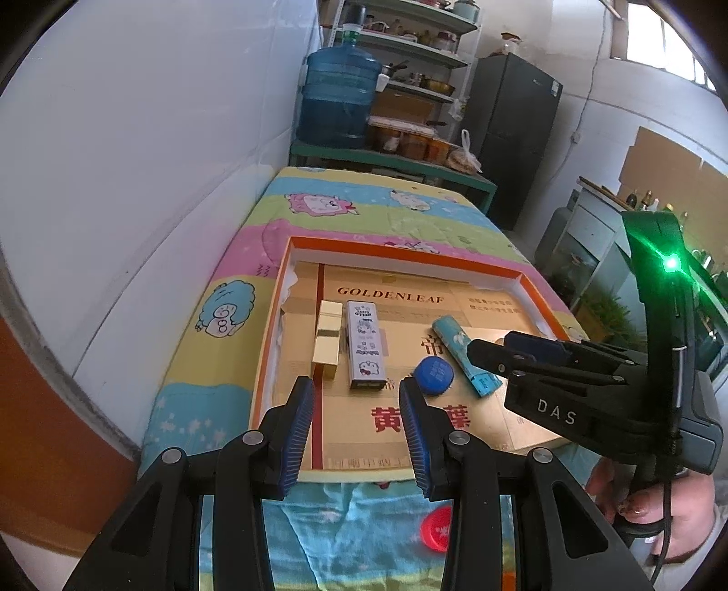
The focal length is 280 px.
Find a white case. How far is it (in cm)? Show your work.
Position in the image: (365, 345)
Edge pixels: (348, 346), (381, 343)
Apparent size = sqrt((381 - 348)^2 + (346 - 343)^2) = 33 px
Real size: about 2.6 cm
Distance from the camera = focal length * real size / apparent size = 280 * 2.6 / 33 = 22.1 cm
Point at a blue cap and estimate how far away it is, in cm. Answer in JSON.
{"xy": [434, 374], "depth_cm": 20.2}
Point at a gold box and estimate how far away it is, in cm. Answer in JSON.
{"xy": [328, 339], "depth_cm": 20.2}
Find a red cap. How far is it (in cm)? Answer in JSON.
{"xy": [437, 529], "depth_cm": 12.1}
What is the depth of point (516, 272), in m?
0.33
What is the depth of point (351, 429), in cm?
17.4
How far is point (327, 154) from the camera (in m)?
0.86
